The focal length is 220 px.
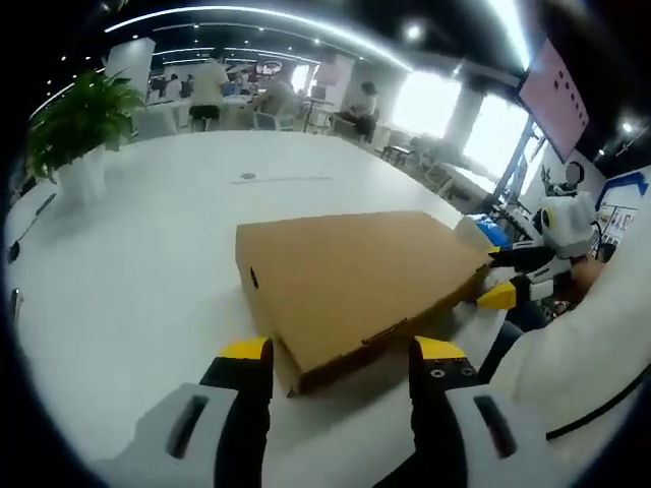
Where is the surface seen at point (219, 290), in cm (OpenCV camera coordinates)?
(-14.5, 5.2, 23.4)

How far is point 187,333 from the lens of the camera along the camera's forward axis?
0.583ft

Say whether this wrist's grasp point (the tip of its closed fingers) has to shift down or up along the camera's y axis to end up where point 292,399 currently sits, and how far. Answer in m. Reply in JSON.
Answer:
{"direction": "down", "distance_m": 0.094}

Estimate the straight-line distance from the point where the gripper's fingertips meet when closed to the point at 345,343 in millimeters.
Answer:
12

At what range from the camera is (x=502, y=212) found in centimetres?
67.5

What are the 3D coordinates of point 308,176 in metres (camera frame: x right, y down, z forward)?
(-0.077, -0.197, 0.564)

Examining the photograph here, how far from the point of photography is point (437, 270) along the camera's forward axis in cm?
21.8

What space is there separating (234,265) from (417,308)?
0.233 metres

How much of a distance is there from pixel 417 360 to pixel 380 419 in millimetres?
144

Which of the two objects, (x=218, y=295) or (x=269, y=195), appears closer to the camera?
(x=218, y=295)

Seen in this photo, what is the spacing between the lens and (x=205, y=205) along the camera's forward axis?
0.351m

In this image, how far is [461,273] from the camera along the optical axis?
0.730 ft

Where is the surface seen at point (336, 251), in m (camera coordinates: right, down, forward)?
(-0.001, 0.003, 0.197)

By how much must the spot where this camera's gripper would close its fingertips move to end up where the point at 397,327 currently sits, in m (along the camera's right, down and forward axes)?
(0.048, 0.010, 0.026)

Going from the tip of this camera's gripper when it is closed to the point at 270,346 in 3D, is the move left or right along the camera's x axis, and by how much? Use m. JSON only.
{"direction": "left", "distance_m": 0.033}

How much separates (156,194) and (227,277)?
29.9 centimetres

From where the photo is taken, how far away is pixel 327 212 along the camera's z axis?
0.439 meters

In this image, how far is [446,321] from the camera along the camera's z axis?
0.294 m

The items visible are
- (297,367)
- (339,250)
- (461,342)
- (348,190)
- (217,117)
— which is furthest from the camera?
(217,117)

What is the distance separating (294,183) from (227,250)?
0.279 metres

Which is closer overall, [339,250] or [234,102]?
[339,250]

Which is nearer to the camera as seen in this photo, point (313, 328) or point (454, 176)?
point (313, 328)

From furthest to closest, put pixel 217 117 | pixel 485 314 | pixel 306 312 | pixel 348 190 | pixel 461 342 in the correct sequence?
pixel 217 117 > pixel 348 190 > pixel 485 314 > pixel 461 342 > pixel 306 312

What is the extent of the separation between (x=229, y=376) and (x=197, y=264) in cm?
23.6

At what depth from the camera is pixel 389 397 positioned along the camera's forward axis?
188 mm

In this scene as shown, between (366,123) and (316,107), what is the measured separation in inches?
48.52

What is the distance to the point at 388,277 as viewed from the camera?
0.189 m
